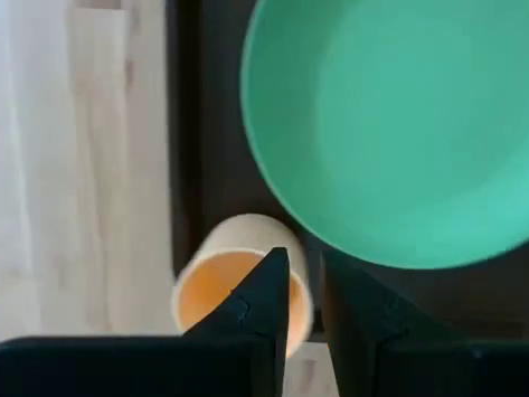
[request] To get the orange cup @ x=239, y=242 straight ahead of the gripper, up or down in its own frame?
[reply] Move down.
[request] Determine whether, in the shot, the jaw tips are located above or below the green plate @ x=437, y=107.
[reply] The jaw tips appear below the green plate @ x=437, y=107 in the shot.
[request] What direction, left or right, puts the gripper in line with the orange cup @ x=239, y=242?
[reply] Left, judging by the image.
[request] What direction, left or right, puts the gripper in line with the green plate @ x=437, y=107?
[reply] Right, judging by the image.
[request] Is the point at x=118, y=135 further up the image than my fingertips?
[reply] Yes.
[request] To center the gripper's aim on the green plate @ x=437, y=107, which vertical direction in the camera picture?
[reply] Needs to go up.
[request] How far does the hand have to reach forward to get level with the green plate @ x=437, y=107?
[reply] 0.179 m along the approach axis.
